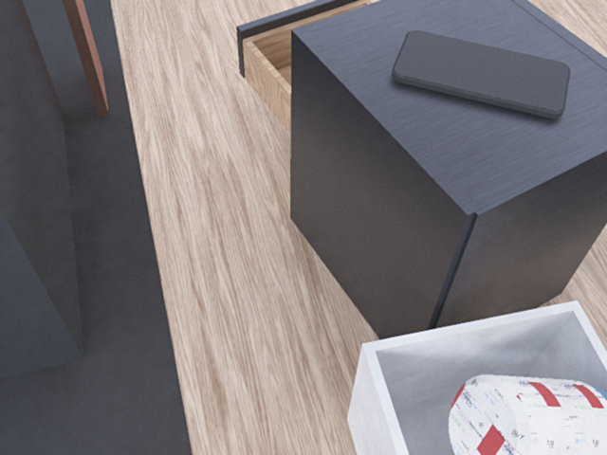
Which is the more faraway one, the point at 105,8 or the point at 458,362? point at 105,8
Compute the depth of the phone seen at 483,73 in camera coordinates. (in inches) 22.3
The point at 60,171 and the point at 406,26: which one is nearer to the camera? point at 406,26
